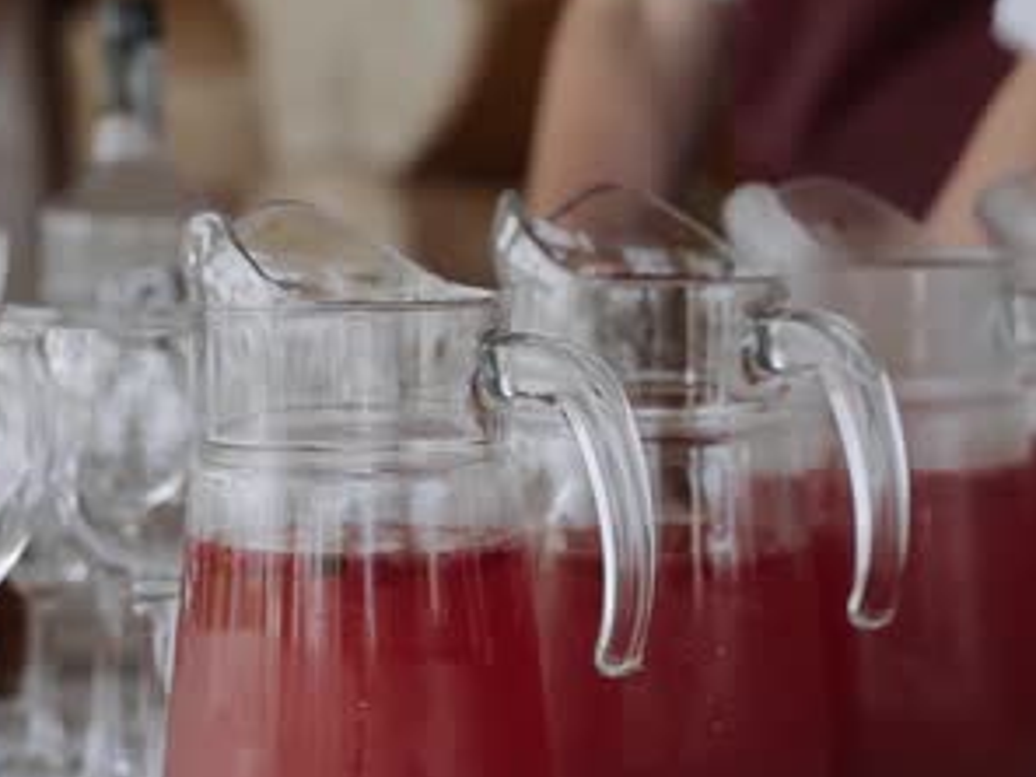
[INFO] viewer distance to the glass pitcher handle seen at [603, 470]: 133.5cm
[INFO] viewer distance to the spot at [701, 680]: 145.2cm
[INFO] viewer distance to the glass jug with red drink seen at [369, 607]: 134.7cm
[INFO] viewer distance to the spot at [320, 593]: 135.0cm
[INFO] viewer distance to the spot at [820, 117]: 223.3cm
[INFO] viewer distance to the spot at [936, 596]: 154.7cm
